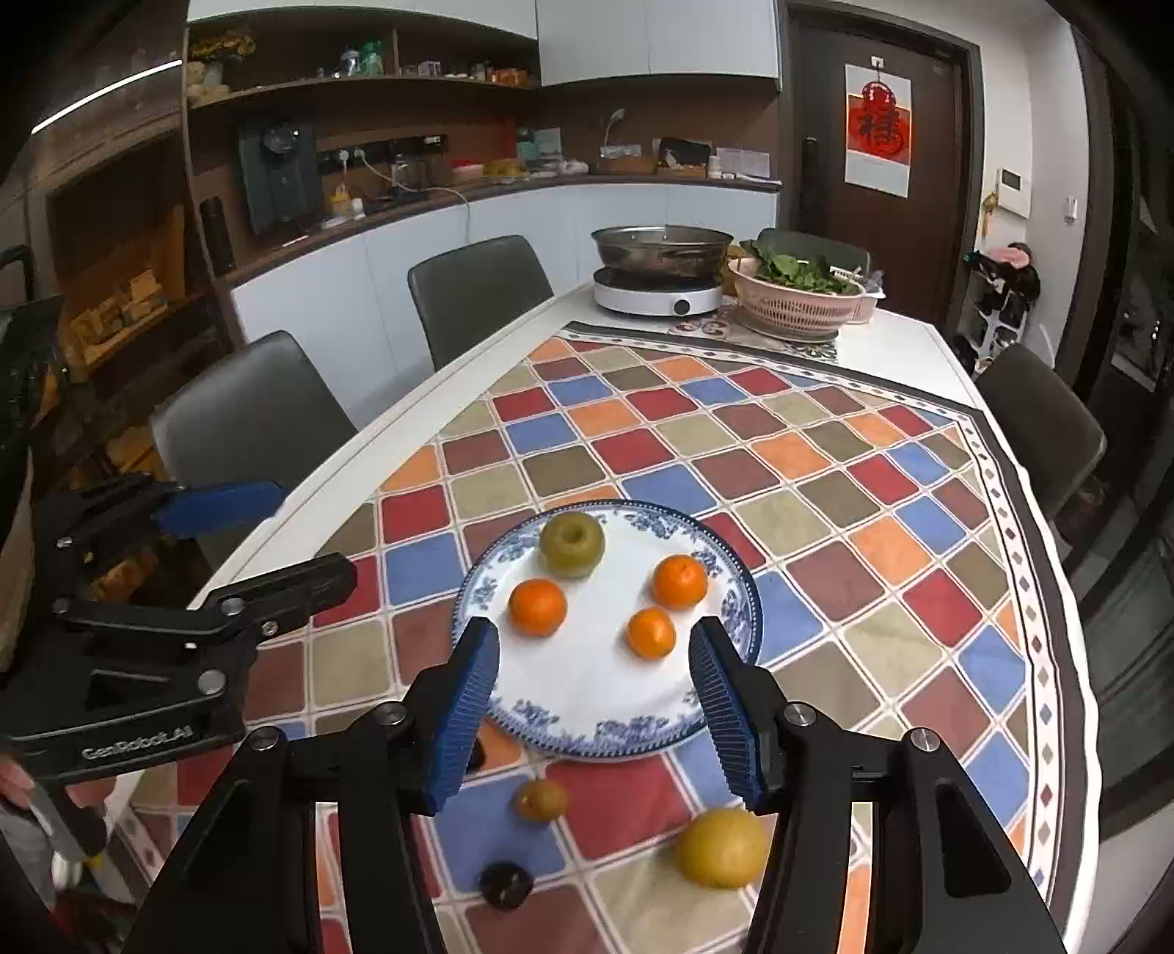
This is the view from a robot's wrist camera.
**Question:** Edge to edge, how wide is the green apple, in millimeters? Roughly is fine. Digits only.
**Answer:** 48

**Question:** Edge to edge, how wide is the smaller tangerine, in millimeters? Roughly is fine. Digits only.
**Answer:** 33

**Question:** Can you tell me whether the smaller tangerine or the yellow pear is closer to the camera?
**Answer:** yellow pear

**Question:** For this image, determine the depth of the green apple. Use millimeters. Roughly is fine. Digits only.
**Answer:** 316

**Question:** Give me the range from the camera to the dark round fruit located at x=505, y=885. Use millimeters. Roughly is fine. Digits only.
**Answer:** 165

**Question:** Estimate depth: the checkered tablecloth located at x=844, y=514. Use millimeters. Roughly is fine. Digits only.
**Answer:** 375

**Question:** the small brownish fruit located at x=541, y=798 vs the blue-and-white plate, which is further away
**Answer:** blue-and-white plate

